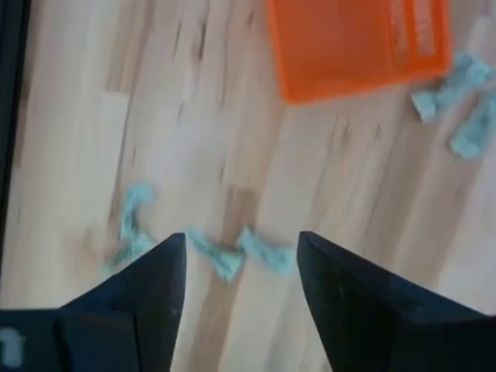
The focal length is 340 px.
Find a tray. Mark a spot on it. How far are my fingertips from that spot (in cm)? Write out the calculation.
Where the fingertips would meet: pixel (246, 248), depth ≈ 11.0 cm
Tray: pixel (360, 43), depth ≈ 26.8 cm
Forward = object depth - fingertip depth = 26.8 - 11.0 = 15.8 cm
Right of the fingertips ≈ 10.7 cm
Down from the fingertips ≈ -13.7 cm
Total distance = sqrt(forward^2 + right^2 + down^2) = sqrt(15.8^2 + 10.7^2 + (-13.7)^2) = 23.5 cm
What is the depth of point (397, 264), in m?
0.30
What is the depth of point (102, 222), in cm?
30.7
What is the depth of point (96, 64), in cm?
28.3
